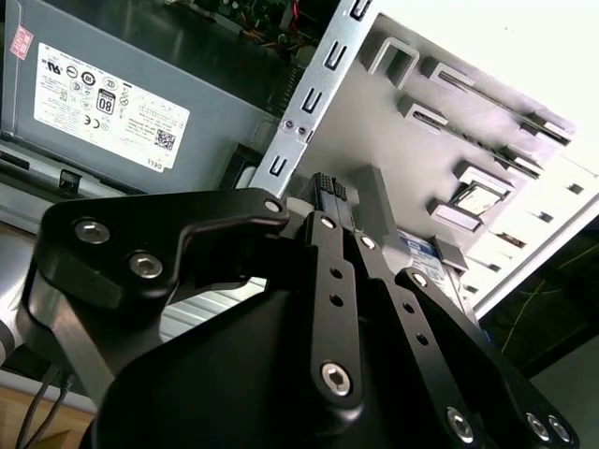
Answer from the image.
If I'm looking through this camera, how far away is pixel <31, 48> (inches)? 7.1 in
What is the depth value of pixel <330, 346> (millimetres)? 71 mm
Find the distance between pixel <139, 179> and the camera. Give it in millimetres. 217 mm
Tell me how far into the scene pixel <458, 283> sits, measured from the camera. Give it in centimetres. 36.6 cm
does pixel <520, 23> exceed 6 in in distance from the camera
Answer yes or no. Yes
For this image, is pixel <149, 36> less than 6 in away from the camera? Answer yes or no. No
